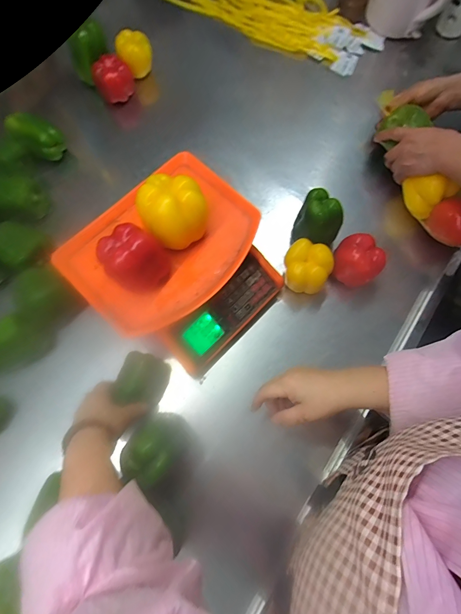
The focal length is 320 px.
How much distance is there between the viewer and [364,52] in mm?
733

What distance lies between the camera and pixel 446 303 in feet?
2.469

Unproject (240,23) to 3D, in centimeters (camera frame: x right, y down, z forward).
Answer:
(2.4, -66.1, 74.6)

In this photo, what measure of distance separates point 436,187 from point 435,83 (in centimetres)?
21.7

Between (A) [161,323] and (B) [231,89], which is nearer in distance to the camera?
(A) [161,323]

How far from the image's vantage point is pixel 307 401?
40.8cm

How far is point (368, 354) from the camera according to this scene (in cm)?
58.1

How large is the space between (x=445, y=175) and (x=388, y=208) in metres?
0.123

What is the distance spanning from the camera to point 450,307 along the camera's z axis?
2.478ft

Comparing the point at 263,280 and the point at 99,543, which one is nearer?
the point at 99,543

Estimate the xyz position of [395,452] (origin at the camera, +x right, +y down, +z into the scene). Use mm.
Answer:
(147, 130, 286)

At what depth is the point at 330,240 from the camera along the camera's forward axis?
0.595m

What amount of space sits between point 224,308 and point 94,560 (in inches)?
14.26

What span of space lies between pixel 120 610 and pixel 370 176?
73.7 centimetres

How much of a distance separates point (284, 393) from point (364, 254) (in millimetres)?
282

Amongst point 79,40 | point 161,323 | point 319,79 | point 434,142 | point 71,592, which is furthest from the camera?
point 319,79

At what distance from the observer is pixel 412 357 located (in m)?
0.386

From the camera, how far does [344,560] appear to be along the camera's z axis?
0.716ft

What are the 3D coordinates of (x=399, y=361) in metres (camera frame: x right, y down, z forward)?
(0.205, 0.066, 0.389)

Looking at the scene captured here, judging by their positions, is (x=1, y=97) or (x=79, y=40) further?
(x=1, y=97)

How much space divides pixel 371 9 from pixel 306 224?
586 mm

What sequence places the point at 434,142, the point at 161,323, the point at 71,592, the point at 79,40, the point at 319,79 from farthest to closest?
the point at 319,79 > the point at 79,40 > the point at 434,142 > the point at 161,323 > the point at 71,592

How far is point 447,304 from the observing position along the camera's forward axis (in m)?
0.754
